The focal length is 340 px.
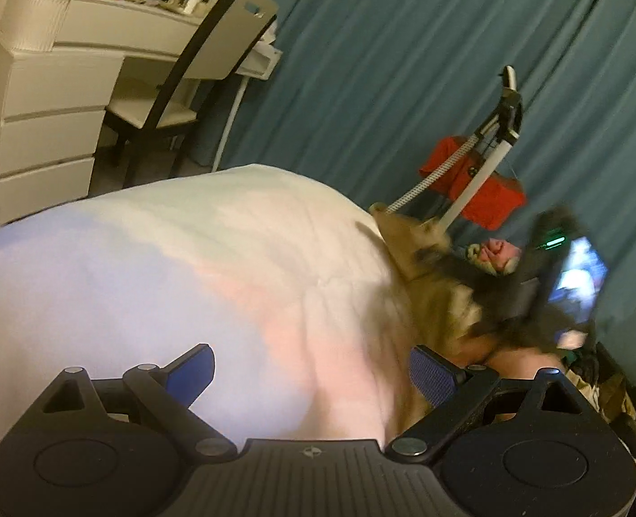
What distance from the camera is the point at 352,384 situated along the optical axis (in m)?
0.240

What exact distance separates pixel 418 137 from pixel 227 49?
0.901 meters

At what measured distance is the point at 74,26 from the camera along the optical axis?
510mm

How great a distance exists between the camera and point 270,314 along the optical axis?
9.67 inches

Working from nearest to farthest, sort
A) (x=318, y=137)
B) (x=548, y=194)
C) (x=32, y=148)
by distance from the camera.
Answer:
(x=32, y=148) → (x=548, y=194) → (x=318, y=137)

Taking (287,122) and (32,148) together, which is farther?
(287,122)

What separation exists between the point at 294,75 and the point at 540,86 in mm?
1183

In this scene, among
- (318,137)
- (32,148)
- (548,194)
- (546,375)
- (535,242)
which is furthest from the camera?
(318,137)

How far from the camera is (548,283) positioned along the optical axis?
0.175 meters

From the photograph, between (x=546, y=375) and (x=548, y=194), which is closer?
(x=546, y=375)

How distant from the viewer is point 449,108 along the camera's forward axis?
129.5 cm

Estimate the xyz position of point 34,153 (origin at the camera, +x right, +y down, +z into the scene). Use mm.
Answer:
(-854, -330, 699)

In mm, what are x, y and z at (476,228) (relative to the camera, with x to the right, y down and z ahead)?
(722, -141, 1393)

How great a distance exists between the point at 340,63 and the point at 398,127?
421 millimetres

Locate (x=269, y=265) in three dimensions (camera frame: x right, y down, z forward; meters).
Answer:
(-0.042, 0.006, 0.285)

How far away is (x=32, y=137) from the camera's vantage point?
25.87 inches

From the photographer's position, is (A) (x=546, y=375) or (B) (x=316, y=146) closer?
(A) (x=546, y=375)

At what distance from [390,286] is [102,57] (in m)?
0.967

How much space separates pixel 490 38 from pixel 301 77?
3.105 feet

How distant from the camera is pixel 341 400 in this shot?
22.5 centimetres

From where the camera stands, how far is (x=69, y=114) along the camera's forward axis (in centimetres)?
72.7

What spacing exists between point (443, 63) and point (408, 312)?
1359 mm

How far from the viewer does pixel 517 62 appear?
1.068 metres
